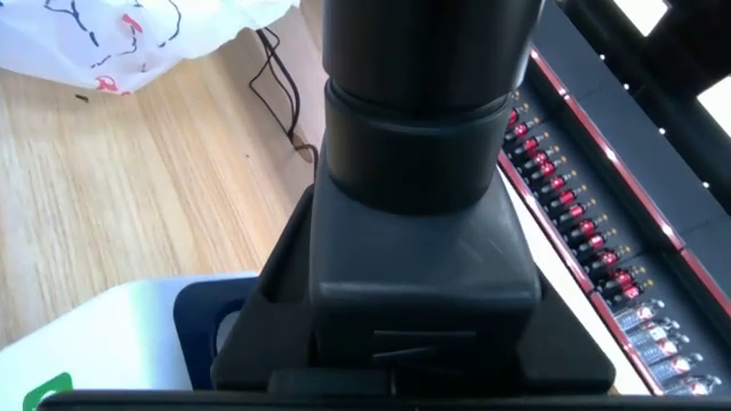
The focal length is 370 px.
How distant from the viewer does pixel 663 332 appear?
4.839 feet

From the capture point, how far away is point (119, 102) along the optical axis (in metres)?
0.23

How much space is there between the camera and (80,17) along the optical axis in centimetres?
16.3

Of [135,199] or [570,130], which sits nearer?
[135,199]

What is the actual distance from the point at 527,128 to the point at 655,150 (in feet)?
1.81

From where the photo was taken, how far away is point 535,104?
1776mm

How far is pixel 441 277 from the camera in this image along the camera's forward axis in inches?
2.46

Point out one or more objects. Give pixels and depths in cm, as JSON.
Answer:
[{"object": "bag", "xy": [114, 34], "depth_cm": 18.1}]

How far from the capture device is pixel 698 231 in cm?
152.0

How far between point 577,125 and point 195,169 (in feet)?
5.89

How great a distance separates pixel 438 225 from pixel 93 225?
0.17 m

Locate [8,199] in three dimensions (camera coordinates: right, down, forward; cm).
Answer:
(-13.9, -0.3, 14.4)

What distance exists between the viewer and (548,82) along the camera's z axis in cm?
175.1

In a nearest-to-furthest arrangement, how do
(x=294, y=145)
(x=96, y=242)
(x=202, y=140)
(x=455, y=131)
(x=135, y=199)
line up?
(x=455, y=131)
(x=96, y=242)
(x=135, y=199)
(x=202, y=140)
(x=294, y=145)

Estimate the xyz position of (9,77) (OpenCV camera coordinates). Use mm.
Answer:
(-167, -61, 173)

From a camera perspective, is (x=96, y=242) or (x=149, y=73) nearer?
(x=96, y=242)

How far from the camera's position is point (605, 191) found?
1.61m

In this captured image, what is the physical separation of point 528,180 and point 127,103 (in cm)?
166.5
